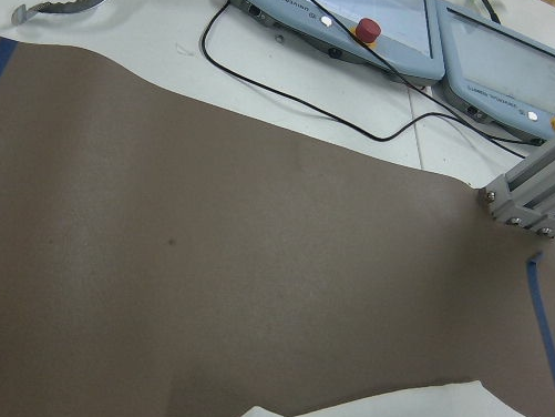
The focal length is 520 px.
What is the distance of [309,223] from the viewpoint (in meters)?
0.34

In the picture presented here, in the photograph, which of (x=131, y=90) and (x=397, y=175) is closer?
(x=131, y=90)

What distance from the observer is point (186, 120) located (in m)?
0.34

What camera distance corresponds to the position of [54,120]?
0.30 meters

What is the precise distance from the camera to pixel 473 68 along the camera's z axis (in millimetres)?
705

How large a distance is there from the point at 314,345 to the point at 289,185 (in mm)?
110

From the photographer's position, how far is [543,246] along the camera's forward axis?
42.9 cm

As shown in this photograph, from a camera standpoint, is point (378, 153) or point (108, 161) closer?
point (108, 161)

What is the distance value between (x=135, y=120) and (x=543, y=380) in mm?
319

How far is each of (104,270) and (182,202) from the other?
6.4 cm

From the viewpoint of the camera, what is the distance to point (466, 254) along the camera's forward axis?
15.17 inches

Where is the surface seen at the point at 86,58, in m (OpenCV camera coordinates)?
(-0.124, -0.098, 0.331)

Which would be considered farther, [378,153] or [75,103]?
[378,153]

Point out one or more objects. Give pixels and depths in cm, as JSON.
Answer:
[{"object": "metal post", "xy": [543, 194], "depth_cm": 38.8}]

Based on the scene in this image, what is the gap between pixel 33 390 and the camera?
0.726ft

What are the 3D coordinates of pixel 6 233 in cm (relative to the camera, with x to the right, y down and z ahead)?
(-13.4, 1.2, 25.2)

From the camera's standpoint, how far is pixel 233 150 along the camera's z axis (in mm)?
345

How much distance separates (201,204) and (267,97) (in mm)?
265
